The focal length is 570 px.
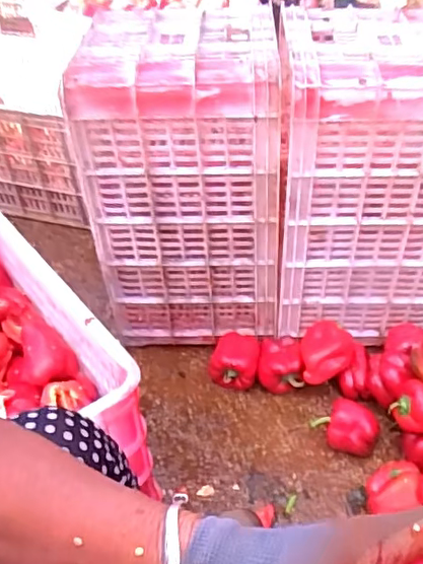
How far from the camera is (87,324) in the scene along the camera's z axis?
0.73 metres

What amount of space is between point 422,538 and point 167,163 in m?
0.68

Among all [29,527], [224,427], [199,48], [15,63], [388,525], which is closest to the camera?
[388,525]

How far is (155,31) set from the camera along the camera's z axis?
97.0cm

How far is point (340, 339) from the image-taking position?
957 millimetres

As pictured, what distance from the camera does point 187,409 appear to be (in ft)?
3.30

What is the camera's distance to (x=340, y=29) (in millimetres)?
925

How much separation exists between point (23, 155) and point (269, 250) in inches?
28.21

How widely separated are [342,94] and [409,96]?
88 millimetres

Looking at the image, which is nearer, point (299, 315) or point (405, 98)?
point (405, 98)

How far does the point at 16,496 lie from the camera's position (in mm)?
298

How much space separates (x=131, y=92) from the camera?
79.5 centimetres

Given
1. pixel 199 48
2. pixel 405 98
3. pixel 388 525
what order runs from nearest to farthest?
pixel 388 525 → pixel 405 98 → pixel 199 48

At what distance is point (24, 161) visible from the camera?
137.1 centimetres

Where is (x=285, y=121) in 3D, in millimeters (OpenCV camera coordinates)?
(136, -291, 1059)

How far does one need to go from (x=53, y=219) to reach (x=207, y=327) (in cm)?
58.8

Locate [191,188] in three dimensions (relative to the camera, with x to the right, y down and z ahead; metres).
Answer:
(-0.029, -0.139, 0.872)

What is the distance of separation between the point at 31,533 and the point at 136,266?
69.0cm

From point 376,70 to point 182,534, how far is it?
0.68m

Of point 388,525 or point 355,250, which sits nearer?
point 388,525

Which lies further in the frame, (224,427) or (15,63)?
(15,63)

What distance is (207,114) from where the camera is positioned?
0.80 metres

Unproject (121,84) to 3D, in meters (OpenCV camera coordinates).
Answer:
(-0.118, -0.260, 0.792)
